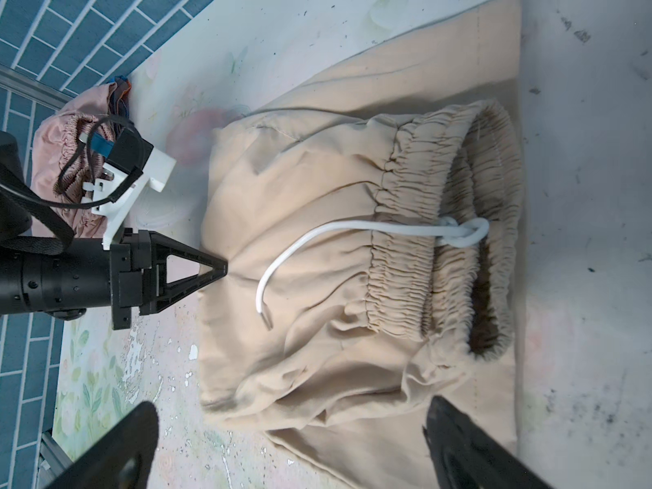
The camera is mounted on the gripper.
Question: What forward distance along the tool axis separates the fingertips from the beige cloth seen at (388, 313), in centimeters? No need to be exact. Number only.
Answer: 6

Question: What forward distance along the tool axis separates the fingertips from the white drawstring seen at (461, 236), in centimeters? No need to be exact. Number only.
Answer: 7

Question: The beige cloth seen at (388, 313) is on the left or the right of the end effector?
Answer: right

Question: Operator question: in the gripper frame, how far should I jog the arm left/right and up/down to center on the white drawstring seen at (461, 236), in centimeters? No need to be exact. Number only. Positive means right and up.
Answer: +9, +3

